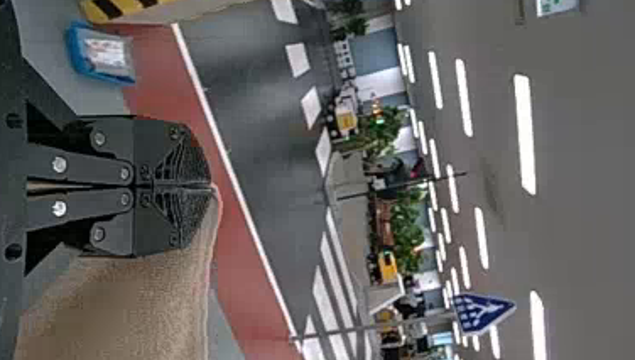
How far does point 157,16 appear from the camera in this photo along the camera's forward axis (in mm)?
2129

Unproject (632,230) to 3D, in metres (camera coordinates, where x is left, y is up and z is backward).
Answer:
(-2.117, -0.341, -2.339)

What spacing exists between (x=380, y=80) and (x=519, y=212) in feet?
29.85

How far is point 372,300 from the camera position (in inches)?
279.14

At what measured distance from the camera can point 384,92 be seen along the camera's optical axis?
503.10 inches

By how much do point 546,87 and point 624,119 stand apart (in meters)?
1.01

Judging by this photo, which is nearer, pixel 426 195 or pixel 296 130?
pixel 296 130

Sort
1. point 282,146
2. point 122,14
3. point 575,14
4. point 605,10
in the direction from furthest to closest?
point 282,146 → point 575,14 → point 605,10 → point 122,14

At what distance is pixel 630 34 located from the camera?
1990mm

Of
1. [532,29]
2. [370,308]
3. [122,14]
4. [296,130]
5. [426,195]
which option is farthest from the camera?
[426,195]

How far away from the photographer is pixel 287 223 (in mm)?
4193

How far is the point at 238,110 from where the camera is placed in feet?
11.61

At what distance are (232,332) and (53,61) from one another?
1.86 meters

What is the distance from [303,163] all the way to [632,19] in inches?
163.93

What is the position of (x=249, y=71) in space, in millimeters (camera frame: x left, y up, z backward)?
(742, 1180, -4047)

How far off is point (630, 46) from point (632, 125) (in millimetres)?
466

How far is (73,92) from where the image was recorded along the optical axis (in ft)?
5.35

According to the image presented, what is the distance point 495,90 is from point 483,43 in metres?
0.64

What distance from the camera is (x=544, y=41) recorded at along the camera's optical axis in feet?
9.77

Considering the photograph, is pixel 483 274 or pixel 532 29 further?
pixel 483 274

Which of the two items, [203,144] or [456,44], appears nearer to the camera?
[203,144]

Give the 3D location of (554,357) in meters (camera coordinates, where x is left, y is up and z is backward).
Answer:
(-2.908, -2.176, -4.283)

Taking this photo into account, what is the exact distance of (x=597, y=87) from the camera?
2.39 m
